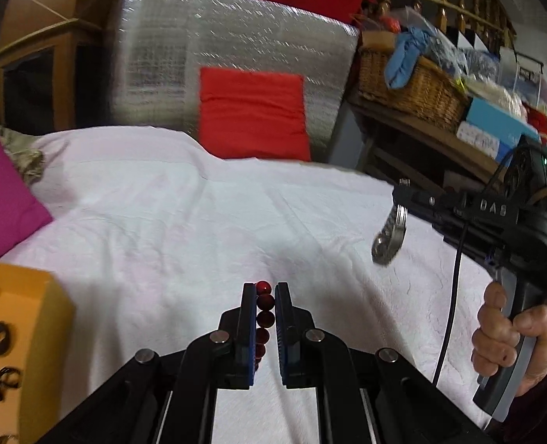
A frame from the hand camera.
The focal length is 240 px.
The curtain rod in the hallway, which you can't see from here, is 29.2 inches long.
how far is it the silver foil panel at (230, 50) to the red cushion at (253, 113)
Reply in plain English.
Answer:
The silver foil panel at (230, 50) and the red cushion at (253, 113) are 11.6 inches apart.
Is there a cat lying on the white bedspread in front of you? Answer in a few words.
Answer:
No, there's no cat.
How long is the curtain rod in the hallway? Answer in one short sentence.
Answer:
The hallway curtain rod is 29.2 inches long.
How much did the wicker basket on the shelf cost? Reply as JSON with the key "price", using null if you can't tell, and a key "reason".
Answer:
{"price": null, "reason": "I can't tell the price from a photo."}
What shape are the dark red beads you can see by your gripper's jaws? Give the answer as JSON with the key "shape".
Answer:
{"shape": "round"}
